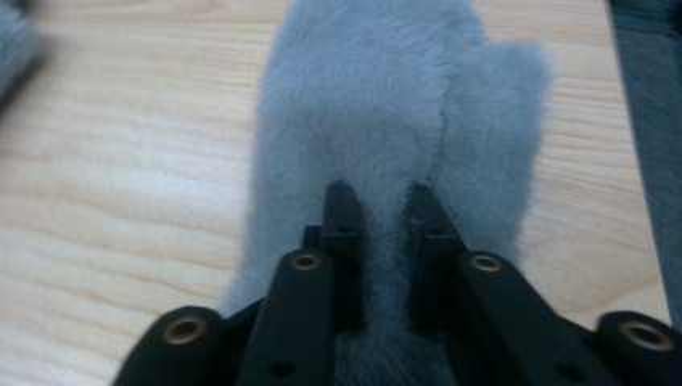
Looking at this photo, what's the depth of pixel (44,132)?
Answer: Close to 0.141 meters.
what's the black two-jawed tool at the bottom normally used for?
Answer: Grasping and picking up objects
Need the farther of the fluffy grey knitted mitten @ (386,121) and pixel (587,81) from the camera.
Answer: That's pixel (587,81).
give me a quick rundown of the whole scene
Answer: A black two-jaw gripper is reaching over a fuzzy grey fabric item lying on a light wood-grain surface. Part of another fuzzy grey thing shows at the left edge. The image is a bit blurry, and there's a darker area past the surface's edge on the right.
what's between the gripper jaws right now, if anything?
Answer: A fluffy grey fabric item is between the jaws, and they look to be touching it.
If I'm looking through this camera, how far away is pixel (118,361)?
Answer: The camera is 0.108 meters from pixel (118,361).
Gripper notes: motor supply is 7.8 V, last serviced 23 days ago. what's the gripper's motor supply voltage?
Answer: 7.8 V
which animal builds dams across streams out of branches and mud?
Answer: Beavers build dams out of branches and mud.
